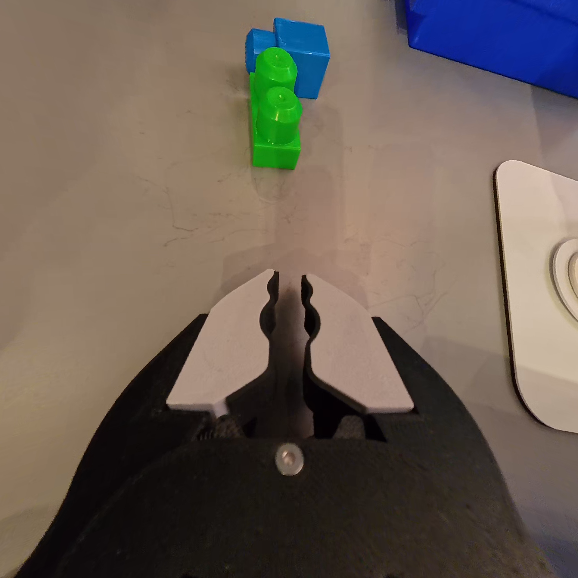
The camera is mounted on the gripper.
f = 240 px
Depth of pixel (223,185) from the viewer? Tell me briefly.
About 0.166 m.
How much greater is the camera distance to pixel (279,421) than to pixel (365,546)? Answer in a sentence.
I'd say 0.094 m.
Hey, which is nearer the camera, pixel (410,319) or pixel (448,5)? Answer in a sentence.
Pixel (410,319) is closest.
Give me the range from the camera to pixel (550,547). Tell me briefly.
Around 0.144 m.
What's the distance to pixel (19,450) from the camera position? Answer in a sentence.
That's 0.109 m.
How far from pixel (410,319) is pixel (365,546)? Tell me briefly.
Roughly 0.147 m in a straight line.
